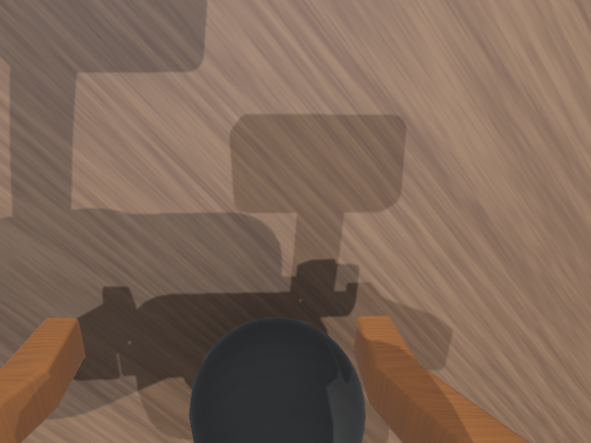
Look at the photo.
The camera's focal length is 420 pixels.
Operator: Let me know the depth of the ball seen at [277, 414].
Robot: It's 4.4 inches away.
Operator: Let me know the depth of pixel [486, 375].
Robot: It's 7.3 inches away.
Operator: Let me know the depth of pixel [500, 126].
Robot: It's 5.6 inches away.
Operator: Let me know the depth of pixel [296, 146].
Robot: It's 5.3 inches away.
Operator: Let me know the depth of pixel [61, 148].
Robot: It's 4.9 inches away.
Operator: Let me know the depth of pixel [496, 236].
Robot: It's 6.2 inches away.
